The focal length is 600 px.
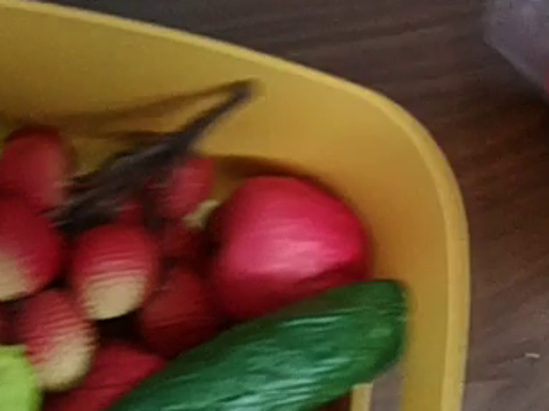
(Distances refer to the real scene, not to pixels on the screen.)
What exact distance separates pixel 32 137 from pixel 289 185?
11.3 cm

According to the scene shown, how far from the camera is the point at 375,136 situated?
9.34 inches

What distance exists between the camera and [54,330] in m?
0.212

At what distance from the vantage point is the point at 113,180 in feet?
0.786

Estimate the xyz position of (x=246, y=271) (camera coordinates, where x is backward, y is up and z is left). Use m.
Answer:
(-0.248, -0.027, 0.011)

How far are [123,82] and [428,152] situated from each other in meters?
0.126

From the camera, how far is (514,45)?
37.1cm

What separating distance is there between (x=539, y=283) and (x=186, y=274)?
9.39 inches

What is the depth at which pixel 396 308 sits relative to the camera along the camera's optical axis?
0.232 metres

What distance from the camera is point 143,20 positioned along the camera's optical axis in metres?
0.335

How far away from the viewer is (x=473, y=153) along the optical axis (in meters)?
0.374

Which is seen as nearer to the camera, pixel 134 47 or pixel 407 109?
pixel 134 47

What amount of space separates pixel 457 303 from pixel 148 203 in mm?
130

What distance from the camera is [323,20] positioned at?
36.8 cm

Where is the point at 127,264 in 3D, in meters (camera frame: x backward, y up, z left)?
(-0.230, -0.023, 0.058)

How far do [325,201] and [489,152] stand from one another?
17.0 centimetres

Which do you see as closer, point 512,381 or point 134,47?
point 134,47

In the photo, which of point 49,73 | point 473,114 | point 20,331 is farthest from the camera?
point 473,114

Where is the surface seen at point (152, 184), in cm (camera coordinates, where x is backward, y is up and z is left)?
(-24.8, 0.9, 5.1)

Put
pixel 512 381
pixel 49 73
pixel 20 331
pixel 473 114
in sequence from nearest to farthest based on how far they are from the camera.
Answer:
pixel 20 331 → pixel 49 73 → pixel 512 381 → pixel 473 114

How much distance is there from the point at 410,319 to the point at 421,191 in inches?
2.02

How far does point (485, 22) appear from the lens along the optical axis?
0.406m
